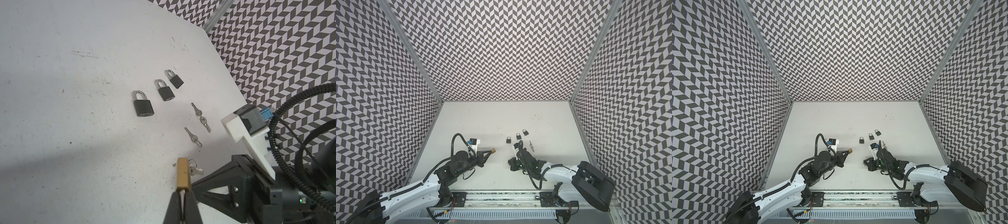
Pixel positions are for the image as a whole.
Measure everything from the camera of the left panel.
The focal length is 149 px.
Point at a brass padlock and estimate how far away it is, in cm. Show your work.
Pixel: (183, 173)
Endpoints: (183, 157), (183, 190)
Size in the image = 190 - 157 = 33 px
True size ≈ 2.3 cm
Distance = focal length · true size / size in the image = 149 · 2.3 / 33 = 10.4 cm
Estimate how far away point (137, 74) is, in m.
0.33
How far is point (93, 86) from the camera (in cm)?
24.9
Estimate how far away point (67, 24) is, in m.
0.28
